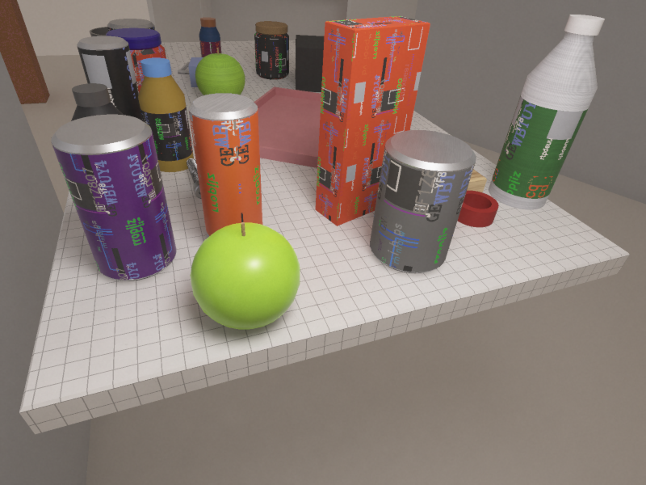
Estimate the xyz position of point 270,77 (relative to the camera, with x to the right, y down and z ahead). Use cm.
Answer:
(-10.8, -33.6, 82.4)

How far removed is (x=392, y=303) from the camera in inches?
13.34

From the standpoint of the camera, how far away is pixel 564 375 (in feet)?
4.340

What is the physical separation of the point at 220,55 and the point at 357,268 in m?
0.485

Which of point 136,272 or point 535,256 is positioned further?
point 535,256

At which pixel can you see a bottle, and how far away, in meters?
(209, 37), 0.816 meters

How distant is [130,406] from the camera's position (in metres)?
0.282

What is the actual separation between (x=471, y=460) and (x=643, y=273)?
50.92 inches

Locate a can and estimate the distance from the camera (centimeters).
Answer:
[420, 199], 32.0 centimeters

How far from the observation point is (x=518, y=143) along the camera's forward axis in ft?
1.452

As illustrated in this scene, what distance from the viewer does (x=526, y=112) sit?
425 millimetres

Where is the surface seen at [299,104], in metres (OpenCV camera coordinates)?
(-0.042, -0.242, 0.711)

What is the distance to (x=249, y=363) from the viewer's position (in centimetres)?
30.0

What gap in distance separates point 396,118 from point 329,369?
1.042 meters

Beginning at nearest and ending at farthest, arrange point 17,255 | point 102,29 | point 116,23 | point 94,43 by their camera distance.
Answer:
point 94,43 < point 116,23 < point 102,29 < point 17,255

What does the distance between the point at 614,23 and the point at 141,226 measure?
2612 mm

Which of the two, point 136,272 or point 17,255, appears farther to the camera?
point 17,255

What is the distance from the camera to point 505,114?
259.1 centimetres

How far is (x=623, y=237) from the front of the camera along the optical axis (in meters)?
1.993
